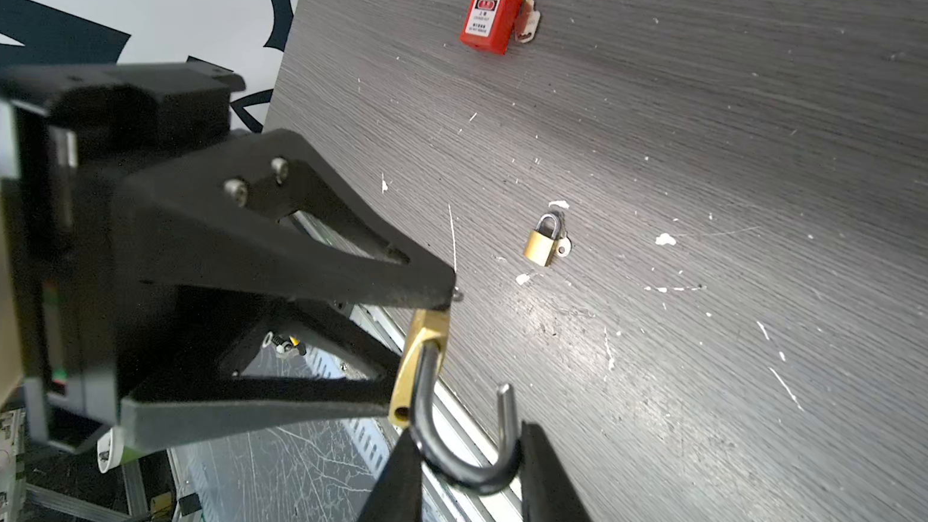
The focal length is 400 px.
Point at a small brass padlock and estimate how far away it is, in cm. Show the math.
Position in the image: (540, 249)
Endpoints: (534, 261), (559, 211)
Size in the image = √((559 − 534)² + (261 − 211)²) = 56 px
Physical size ≈ 3.9 cm
Depth = focal length × physical size / size in the image = 400 × 3.9 / 56 = 27.9 cm
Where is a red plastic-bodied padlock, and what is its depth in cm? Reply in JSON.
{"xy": [496, 3], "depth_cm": 32.1}
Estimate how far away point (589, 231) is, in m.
0.277
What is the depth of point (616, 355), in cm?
25.9
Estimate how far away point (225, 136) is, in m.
0.121
